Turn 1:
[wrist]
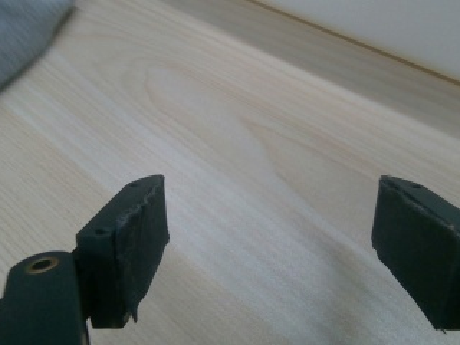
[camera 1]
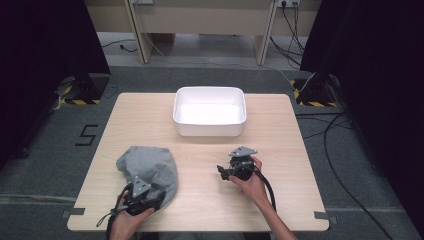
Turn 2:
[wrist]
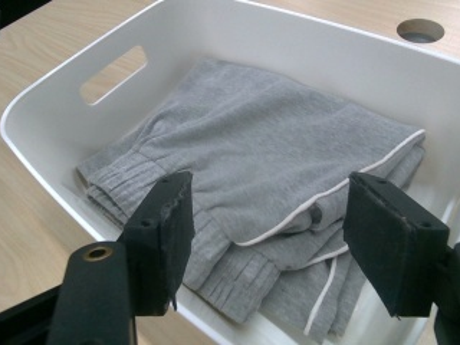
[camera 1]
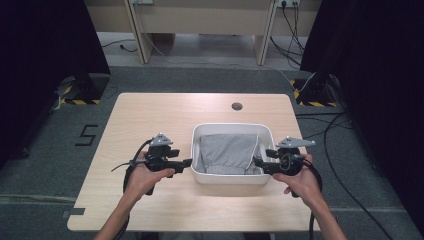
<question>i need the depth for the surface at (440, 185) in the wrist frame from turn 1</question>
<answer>5.4 in</answer>
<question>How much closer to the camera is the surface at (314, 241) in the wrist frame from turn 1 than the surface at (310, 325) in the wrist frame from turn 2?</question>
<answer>2.2 in</answer>
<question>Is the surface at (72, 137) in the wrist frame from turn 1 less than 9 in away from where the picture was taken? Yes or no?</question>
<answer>yes</answer>
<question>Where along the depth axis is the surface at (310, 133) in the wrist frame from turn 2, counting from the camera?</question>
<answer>9.4 in</answer>
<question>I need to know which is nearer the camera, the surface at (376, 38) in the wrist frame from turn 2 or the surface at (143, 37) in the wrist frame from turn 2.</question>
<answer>the surface at (376, 38) in the wrist frame from turn 2</answer>
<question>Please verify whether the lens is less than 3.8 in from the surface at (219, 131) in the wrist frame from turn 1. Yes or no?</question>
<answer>no</answer>
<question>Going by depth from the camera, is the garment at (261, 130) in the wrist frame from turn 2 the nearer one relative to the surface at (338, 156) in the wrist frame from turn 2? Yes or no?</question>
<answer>no</answer>
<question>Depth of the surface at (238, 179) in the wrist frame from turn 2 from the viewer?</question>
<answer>8.9 in</answer>
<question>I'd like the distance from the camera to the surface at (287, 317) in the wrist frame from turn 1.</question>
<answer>4.5 in</answer>
